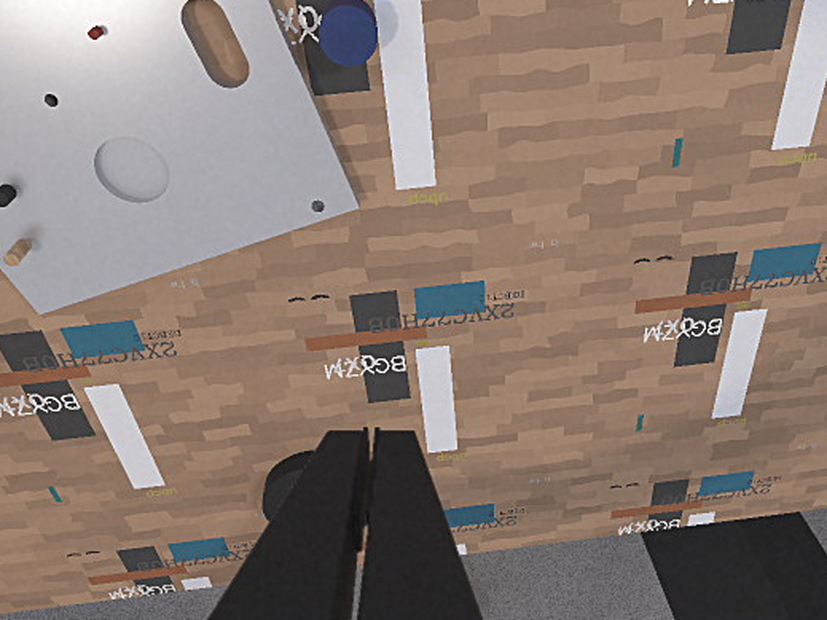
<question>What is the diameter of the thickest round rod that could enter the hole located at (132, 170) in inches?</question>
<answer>1.5 inches</answer>
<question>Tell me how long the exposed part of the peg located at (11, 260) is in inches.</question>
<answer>0.7 inches</answer>
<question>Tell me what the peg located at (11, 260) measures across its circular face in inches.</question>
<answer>0.3 inches</answer>
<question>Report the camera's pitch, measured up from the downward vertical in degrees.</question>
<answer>36 degrees</answer>
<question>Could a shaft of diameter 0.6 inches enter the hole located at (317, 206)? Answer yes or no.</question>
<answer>no</answer>
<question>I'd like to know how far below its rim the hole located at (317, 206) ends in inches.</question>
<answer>0.3 inches</answer>
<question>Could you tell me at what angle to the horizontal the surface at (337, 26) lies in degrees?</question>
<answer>0 degrees</answer>
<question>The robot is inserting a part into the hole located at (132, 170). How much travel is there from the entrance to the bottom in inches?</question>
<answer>0.2 inches</answer>
